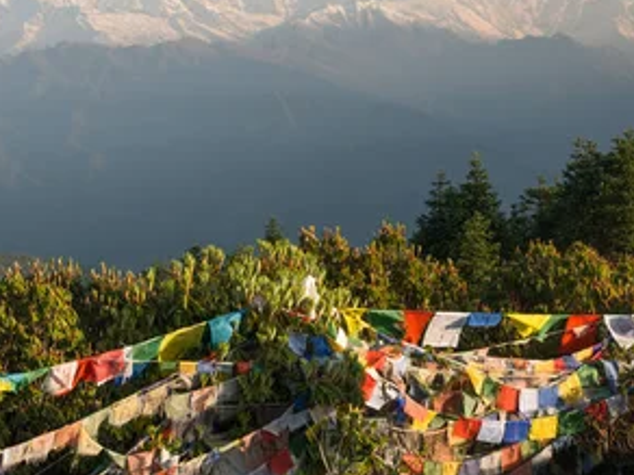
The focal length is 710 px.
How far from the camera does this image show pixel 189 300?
841 cm

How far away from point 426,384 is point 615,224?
131 feet

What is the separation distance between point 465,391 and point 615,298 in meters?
4.23

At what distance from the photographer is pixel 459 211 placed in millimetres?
50010

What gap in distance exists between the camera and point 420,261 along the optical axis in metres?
12.9

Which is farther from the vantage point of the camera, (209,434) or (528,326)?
(528,326)

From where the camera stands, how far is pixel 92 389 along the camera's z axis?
775 cm

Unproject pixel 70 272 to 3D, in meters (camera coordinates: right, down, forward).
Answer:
(-3.45, 0.50, 9.60)

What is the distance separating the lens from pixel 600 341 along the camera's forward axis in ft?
32.0

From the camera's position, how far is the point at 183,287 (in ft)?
27.9

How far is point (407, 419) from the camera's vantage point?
24.3ft

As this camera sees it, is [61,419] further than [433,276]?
No

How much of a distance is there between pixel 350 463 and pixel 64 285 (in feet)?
15.8

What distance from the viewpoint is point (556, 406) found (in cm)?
856

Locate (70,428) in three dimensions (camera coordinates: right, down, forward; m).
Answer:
(-2.33, 1.80, 6.61)

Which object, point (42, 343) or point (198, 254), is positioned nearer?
point (42, 343)

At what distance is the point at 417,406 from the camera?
24.8 feet

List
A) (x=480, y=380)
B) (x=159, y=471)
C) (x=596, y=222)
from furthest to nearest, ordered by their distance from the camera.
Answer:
(x=596, y=222) > (x=480, y=380) > (x=159, y=471)

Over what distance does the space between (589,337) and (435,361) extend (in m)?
2.83

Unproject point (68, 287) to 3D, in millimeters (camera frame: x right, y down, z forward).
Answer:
(-3402, 696, 9407)

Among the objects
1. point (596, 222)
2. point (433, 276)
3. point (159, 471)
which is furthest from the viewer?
point (596, 222)

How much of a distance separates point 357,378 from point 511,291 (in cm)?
644

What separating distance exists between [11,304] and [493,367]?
585 cm
